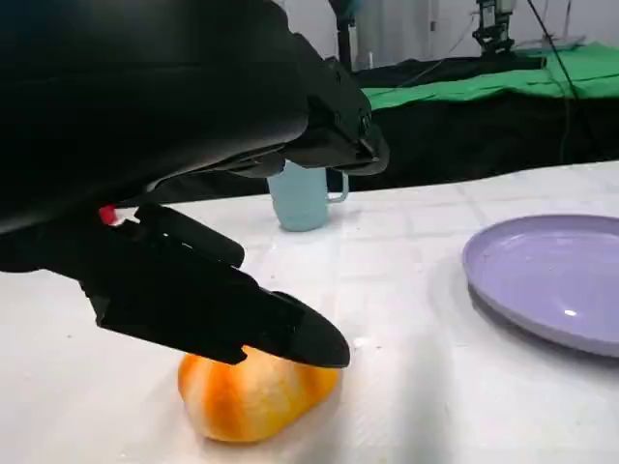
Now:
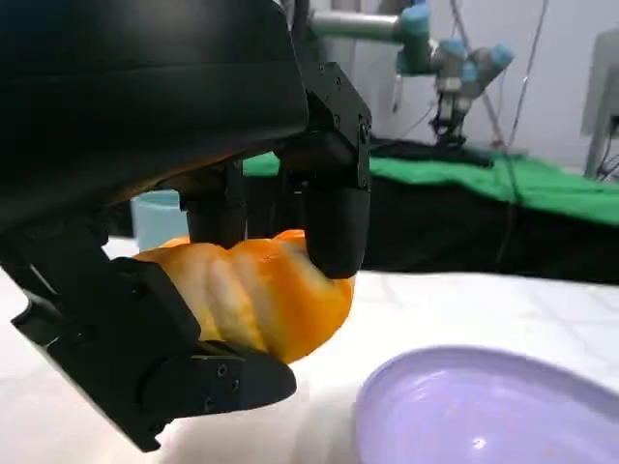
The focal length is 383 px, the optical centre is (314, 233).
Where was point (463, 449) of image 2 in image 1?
[543, 278]
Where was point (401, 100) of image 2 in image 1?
[439, 16]
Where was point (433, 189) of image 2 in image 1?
[488, 102]
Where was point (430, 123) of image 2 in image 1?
[474, 34]
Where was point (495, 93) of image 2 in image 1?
out of view
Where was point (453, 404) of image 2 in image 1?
[531, 254]
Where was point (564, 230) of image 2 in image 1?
out of view
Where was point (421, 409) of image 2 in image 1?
[508, 260]
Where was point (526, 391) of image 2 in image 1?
[589, 238]
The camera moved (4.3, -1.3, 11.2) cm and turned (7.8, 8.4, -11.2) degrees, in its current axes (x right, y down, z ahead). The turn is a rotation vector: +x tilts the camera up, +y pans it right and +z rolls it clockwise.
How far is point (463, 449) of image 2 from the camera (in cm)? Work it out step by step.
Same point in image 1: (543, 278)
Lens distortion: small
With the camera's turn undone = (543, 278) rotated by (-7.8, -8.4, 11.2) degrees = (461, 364)
Parallax in y = 364 − 449 = -85 px
Pixels from centre = 364 − 233 = 131 px
Depth = (focal length × move down − pixels from centre × move ahead) / parallax = (383 × (-1.3) − 131 × 11.2) / (-85) = (-497.9 − 1467.2) / (-85) = -1965.1 / (-85) = 23.1 cm
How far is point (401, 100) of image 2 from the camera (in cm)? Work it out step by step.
Same point in image 1: (439, 16)
Lens distortion: small
With the camera's turn undone = (439, 16) rotated by (-7.8, -8.4, 11.2) degrees = (405, 107)
Parallax in y = 107 − 100 = 7 px, too small to triangulate
Estimated depth ≈ 189.7 cm
